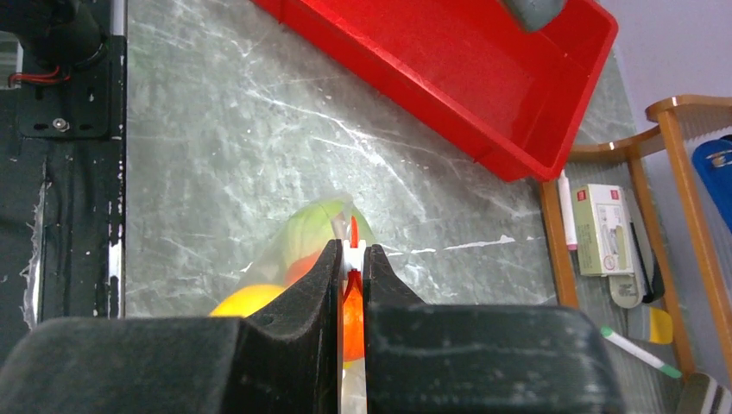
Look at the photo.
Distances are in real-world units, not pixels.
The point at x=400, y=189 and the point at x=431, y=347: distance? around 0.414 meters
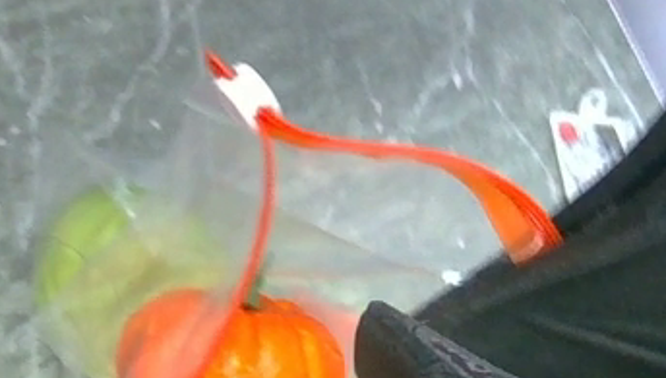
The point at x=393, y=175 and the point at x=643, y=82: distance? around 0.278 meters
